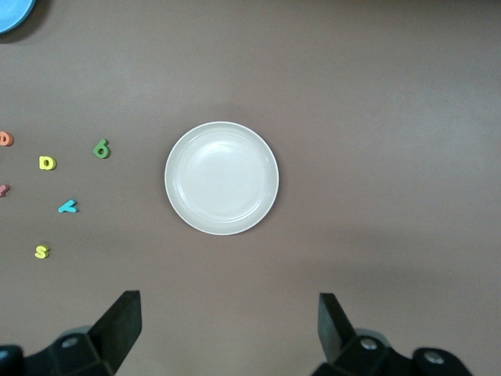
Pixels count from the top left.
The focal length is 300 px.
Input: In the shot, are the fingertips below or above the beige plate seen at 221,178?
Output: Below.
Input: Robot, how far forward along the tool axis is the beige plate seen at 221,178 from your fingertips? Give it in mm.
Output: 390 millimetres.
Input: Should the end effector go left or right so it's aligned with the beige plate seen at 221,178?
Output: Left.
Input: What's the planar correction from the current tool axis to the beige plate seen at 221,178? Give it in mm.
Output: 40 millimetres to the left and 35 millimetres up.
